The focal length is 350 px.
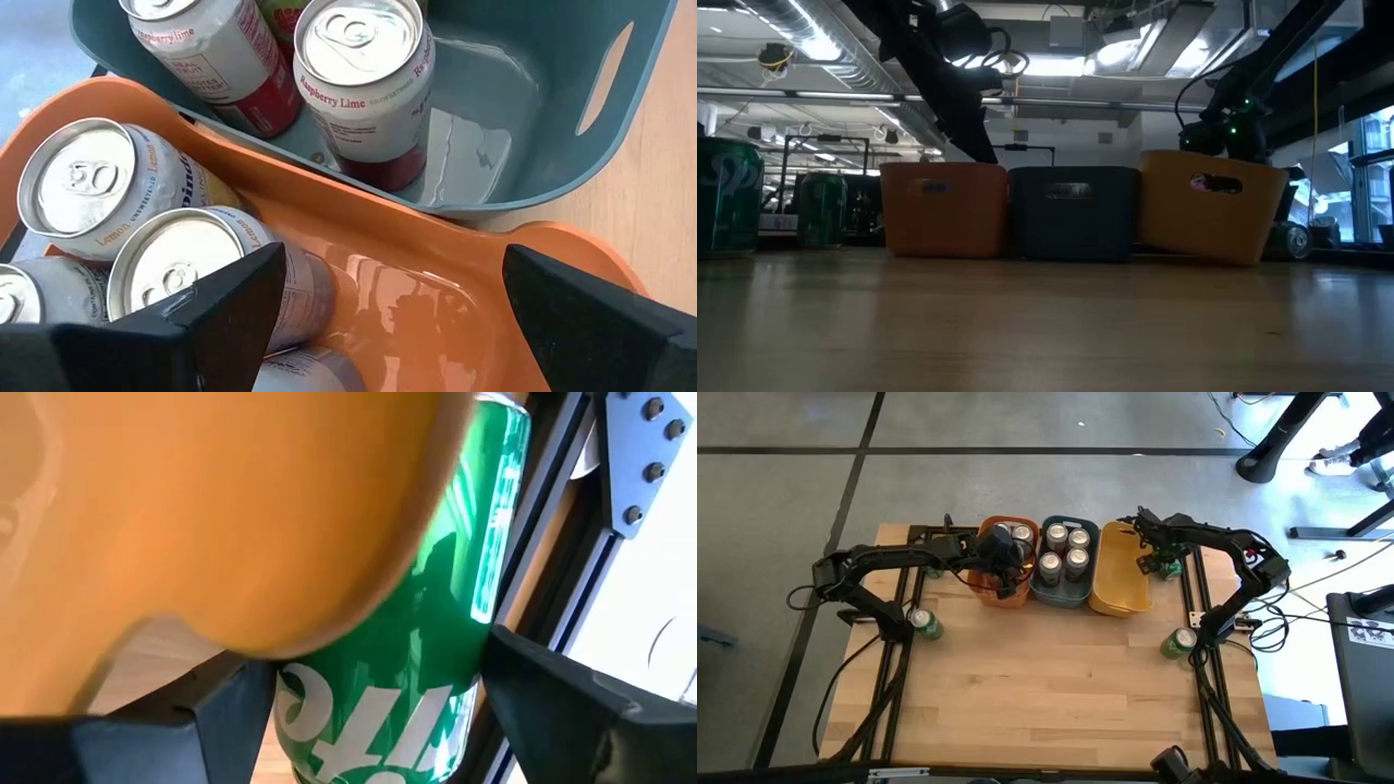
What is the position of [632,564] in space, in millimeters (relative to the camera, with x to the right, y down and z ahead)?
(152, -12, 186)

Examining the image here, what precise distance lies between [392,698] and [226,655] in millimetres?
41

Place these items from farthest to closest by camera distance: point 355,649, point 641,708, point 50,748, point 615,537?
point 615,537, point 355,649, point 641,708, point 50,748

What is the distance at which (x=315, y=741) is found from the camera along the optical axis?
0.090 meters

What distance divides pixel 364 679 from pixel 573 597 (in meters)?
0.146

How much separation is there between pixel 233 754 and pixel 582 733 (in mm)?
70

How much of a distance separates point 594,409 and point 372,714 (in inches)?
6.22

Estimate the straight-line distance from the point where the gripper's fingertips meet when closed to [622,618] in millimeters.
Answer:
167

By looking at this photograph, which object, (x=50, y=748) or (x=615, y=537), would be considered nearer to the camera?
(x=50, y=748)

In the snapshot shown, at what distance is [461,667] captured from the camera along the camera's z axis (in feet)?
0.284

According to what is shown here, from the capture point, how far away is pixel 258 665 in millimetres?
87

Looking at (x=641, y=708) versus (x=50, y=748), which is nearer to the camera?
(x=50, y=748)

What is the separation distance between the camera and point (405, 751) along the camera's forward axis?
8.8 centimetres

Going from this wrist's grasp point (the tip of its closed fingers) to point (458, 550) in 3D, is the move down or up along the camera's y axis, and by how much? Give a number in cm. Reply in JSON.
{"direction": "up", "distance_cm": 2.7}

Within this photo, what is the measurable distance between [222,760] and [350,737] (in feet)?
0.101

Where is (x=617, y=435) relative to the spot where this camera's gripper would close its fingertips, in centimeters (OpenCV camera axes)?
(10.4, -8.3, 4.0)

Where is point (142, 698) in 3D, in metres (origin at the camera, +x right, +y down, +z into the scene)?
(-0.038, 0.021, 0.065)

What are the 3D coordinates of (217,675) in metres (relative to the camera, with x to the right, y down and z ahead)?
(-0.027, 0.018, 0.074)

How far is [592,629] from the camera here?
0.190m

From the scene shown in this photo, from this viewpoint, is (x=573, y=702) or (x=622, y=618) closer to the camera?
(x=573, y=702)

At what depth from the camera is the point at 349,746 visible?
88mm

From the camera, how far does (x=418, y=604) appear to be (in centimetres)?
7.9

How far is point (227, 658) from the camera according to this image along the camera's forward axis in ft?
0.273

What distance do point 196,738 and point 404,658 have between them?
0.046 m

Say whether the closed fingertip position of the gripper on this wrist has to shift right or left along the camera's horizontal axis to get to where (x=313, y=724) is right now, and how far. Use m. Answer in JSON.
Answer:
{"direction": "left", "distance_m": 0.019}

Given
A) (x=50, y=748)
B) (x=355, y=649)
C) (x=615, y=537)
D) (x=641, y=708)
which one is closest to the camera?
(x=50, y=748)

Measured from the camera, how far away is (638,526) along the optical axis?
0.170 meters
